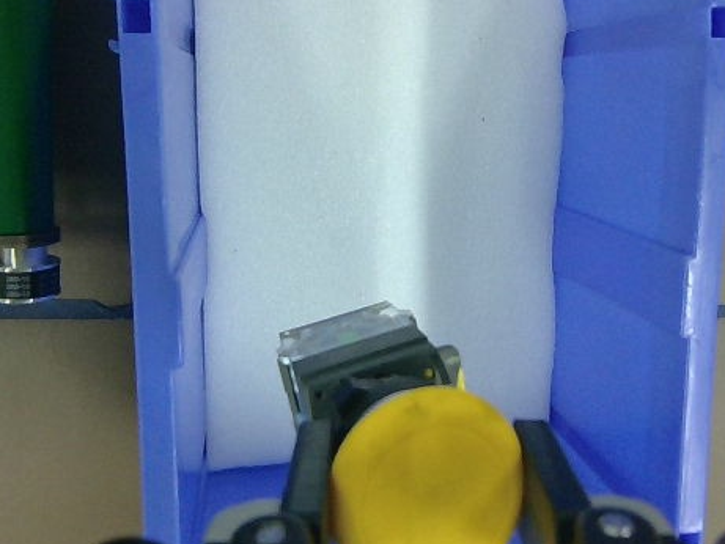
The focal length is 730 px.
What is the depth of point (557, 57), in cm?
35.0
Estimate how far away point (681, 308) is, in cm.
26.6
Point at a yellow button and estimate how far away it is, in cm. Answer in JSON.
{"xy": [425, 475], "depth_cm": 13.2}
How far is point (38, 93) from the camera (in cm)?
28.3
